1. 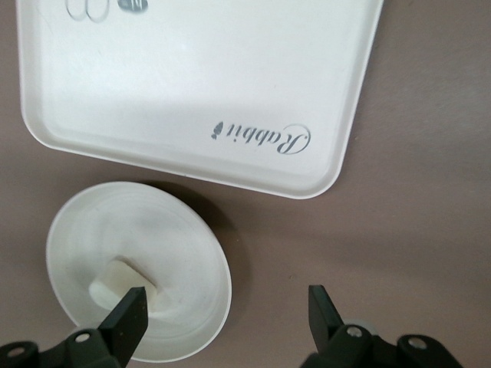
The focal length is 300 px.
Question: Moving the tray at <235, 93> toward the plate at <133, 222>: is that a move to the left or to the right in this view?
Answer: Left

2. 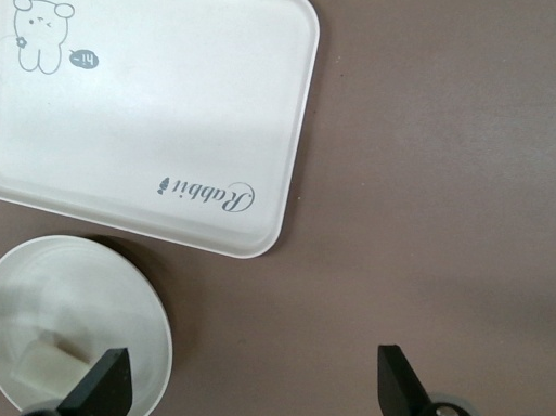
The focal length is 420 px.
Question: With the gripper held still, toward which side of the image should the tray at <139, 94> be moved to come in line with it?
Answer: Right

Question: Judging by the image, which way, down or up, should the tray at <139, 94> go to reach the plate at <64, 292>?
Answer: Down

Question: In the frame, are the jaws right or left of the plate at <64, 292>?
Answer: Right

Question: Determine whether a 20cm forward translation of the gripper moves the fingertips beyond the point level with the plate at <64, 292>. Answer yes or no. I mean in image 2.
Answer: No

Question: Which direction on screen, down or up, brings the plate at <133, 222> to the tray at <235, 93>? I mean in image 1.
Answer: Up

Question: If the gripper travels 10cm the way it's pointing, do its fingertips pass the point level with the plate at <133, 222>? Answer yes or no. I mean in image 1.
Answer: No

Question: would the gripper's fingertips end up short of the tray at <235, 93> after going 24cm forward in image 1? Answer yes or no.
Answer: No

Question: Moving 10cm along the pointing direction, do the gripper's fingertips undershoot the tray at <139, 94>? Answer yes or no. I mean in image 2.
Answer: Yes

